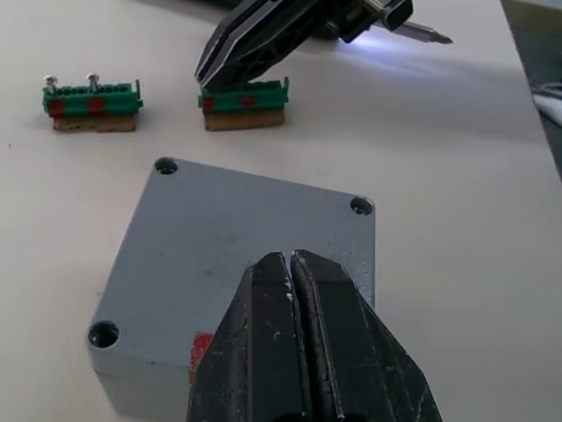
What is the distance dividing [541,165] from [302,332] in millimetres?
263

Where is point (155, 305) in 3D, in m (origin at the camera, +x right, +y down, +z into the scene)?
(-0.034, 0.026, 0.127)

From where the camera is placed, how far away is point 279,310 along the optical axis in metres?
0.07

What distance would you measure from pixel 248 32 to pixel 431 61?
158mm

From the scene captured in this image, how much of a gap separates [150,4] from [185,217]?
223 mm

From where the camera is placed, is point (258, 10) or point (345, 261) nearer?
point (345, 261)

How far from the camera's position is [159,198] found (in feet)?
0.49

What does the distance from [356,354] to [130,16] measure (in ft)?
0.97

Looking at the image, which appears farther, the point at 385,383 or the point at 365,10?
the point at 365,10

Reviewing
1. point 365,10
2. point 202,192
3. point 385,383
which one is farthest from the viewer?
point 365,10

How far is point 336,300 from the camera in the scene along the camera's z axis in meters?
0.07

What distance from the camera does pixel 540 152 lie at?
0.962 feet

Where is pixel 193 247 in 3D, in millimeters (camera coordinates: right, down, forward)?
(-26, 11, 140)

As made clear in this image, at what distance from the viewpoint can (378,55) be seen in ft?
1.08

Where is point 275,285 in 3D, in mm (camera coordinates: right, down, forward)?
(-1, 12, 77)

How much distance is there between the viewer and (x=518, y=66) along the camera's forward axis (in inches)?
13.86

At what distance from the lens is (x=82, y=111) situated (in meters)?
0.23

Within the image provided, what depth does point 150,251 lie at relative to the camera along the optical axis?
0.452 ft

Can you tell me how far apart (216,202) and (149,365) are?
0.186 ft

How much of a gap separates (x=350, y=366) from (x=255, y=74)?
0.21 metres

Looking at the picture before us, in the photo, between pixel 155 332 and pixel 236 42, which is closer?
pixel 155 332

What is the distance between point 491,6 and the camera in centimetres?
40.0

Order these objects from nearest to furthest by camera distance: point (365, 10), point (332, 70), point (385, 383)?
point (385, 383) → point (365, 10) → point (332, 70)
